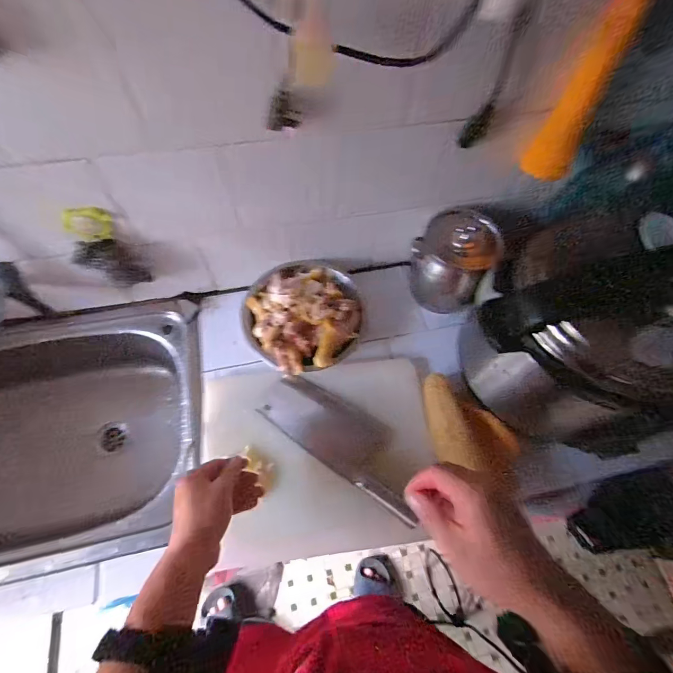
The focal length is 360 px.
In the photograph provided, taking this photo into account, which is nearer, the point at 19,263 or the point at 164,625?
the point at 164,625

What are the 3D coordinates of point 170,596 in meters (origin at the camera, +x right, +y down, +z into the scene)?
(-0.148, 0.231, 0.324)

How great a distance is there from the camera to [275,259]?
65.5cm

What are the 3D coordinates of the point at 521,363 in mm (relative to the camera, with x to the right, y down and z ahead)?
(285, 41, 562)

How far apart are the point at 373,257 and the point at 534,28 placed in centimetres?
39.5

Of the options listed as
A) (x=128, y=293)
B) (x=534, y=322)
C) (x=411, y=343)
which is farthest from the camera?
(x=411, y=343)

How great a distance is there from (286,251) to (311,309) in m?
0.134

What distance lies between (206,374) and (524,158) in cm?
60.7

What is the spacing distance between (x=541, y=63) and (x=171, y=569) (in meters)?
0.672

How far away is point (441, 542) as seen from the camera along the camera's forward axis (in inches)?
12.19

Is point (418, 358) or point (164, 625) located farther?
point (418, 358)

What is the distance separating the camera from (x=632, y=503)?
0.507 metres

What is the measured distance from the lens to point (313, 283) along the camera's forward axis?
63.7cm

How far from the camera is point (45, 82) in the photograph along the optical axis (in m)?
0.348

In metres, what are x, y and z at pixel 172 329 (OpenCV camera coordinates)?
(-0.299, -0.013, 0.664)

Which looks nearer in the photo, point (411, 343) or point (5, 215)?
point (5, 215)

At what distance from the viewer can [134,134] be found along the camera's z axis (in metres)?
0.419

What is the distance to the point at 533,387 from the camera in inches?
22.49

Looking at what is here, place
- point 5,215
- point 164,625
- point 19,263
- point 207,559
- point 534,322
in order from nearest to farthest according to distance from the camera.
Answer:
point 164,625 → point 207,559 → point 534,322 → point 5,215 → point 19,263

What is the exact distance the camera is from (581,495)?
56.7 centimetres

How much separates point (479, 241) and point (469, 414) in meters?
0.293

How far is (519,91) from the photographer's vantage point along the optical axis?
18.26 inches

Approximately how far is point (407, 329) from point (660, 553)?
0.493 metres
